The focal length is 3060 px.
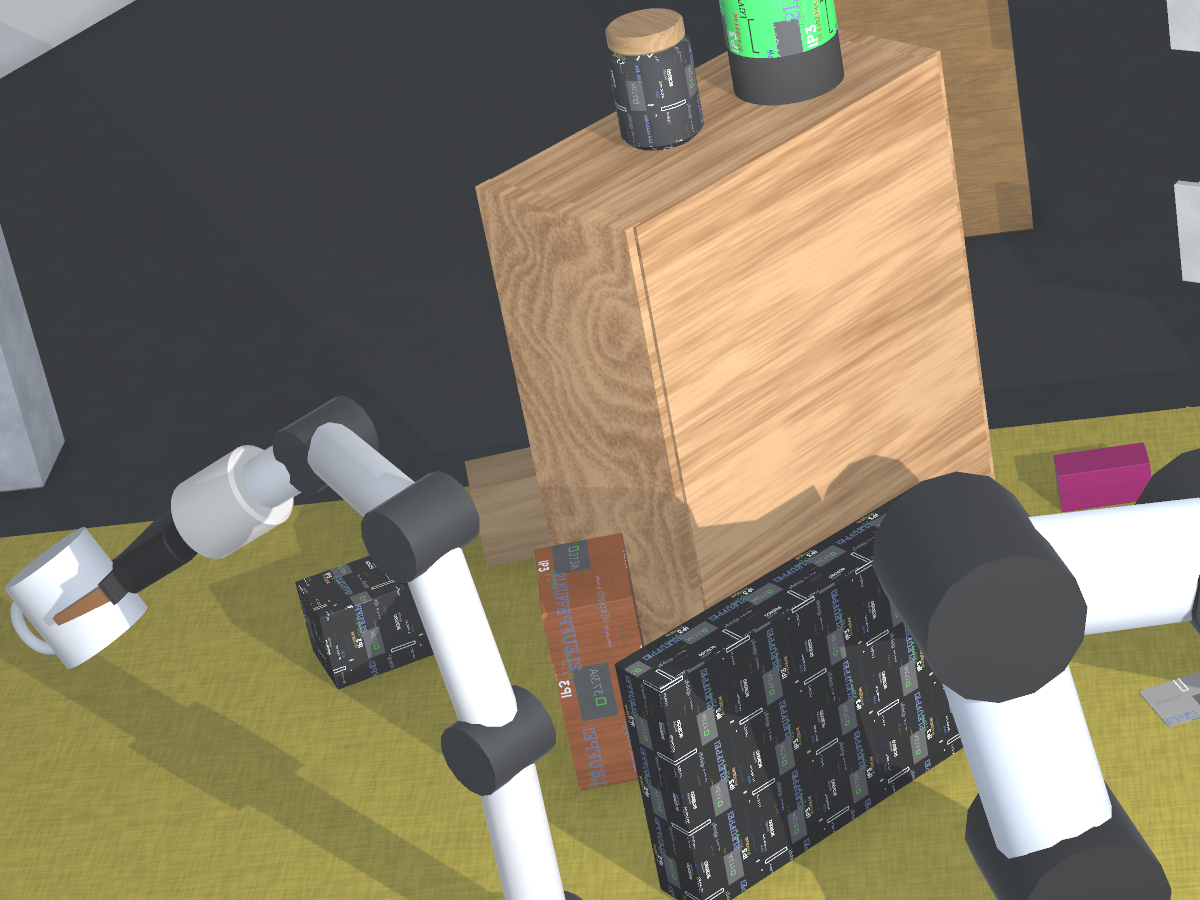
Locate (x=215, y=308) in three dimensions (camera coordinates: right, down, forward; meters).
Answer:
(-0.620, -0.228, 4.938)

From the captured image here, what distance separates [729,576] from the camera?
239.8 centimetres

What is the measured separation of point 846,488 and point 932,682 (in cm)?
25.1

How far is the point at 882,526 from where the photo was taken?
75.76 inches

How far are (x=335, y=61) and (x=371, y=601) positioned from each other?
3414mm

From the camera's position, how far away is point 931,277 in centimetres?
247.6

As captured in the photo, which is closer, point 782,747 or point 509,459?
point 782,747

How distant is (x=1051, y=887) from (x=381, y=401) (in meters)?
2.701

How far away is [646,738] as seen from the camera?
2140 mm

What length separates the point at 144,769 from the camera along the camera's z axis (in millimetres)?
2487

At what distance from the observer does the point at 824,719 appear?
7.236ft

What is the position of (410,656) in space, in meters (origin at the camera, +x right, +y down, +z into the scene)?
(-0.158, 0.172, 2.553)

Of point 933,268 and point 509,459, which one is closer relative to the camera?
point 933,268

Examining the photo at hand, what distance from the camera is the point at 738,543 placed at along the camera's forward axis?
7.860 ft

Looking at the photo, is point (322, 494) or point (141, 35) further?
point (141, 35)

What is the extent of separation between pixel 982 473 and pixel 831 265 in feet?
0.969

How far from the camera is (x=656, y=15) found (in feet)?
7.646
